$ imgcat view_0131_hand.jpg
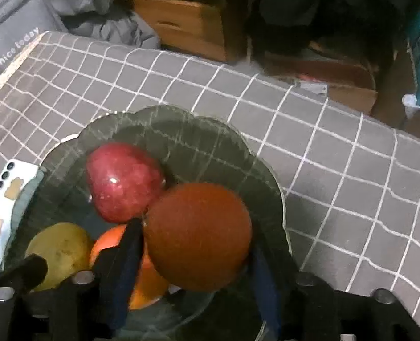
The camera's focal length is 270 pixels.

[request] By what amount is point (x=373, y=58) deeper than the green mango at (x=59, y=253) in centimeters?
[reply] roughly 39.0 centimeters
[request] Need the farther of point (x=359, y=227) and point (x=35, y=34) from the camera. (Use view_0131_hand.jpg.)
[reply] point (x=35, y=34)
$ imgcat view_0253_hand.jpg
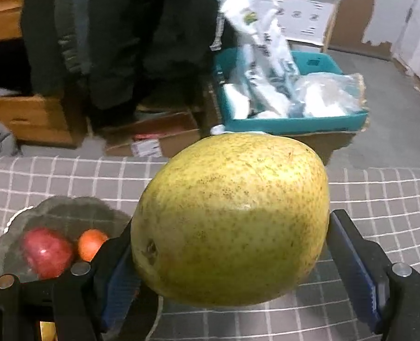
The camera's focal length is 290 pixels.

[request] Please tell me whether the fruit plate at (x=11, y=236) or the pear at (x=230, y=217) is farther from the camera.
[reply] the fruit plate
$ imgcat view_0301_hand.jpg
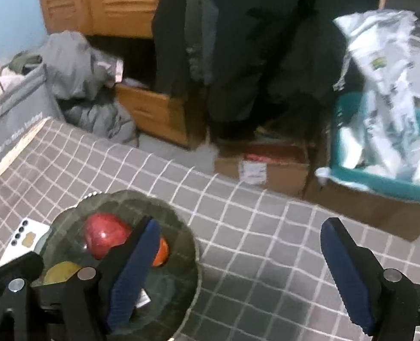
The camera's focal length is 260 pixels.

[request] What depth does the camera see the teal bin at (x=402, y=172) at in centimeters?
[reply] roughly 44.5 centimeters
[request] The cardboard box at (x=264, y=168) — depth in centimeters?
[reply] roughly 71.4 centimeters
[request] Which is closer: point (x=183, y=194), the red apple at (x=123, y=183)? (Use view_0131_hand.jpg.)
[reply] point (x=183, y=194)
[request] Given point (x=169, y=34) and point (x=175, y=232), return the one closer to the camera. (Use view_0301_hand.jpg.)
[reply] point (x=175, y=232)
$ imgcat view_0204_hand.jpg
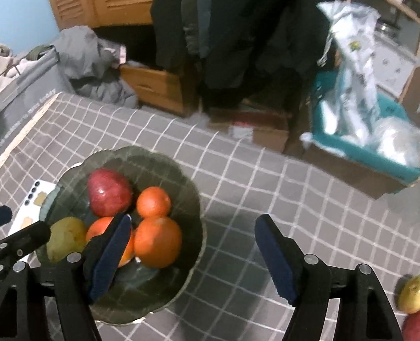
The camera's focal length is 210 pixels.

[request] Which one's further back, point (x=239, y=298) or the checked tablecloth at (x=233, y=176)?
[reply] the checked tablecloth at (x=233, y=176)
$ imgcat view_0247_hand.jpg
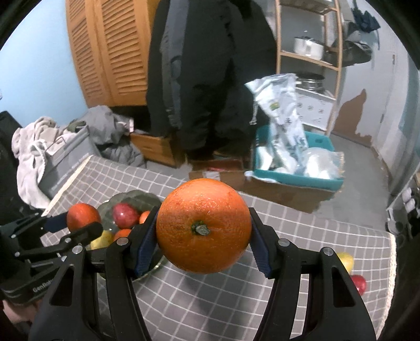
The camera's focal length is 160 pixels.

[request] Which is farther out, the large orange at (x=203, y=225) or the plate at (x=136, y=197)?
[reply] the plate
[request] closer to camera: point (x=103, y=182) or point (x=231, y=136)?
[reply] point (x=103, y=182)
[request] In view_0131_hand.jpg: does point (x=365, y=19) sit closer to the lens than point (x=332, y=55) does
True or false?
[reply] true
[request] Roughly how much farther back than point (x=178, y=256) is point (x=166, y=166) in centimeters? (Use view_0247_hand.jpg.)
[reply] roughly 95.4 centimeters
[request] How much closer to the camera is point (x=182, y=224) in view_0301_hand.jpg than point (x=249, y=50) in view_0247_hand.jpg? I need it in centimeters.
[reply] 10.0 centimeters
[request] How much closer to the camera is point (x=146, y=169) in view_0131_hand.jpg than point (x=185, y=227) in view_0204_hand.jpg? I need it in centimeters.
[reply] 3.4 centimeters
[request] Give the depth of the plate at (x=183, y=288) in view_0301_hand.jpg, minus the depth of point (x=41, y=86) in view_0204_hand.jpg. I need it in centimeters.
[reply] -6.9 centimeters
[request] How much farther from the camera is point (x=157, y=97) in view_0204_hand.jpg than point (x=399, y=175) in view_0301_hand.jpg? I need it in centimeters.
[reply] 37.8 centimeters
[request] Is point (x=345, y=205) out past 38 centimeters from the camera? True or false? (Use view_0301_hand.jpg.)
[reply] true
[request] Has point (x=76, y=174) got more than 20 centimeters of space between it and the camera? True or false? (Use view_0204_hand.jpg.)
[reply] true
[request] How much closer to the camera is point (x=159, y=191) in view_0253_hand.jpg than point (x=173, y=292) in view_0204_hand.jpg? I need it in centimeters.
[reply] 10.3 centimeters
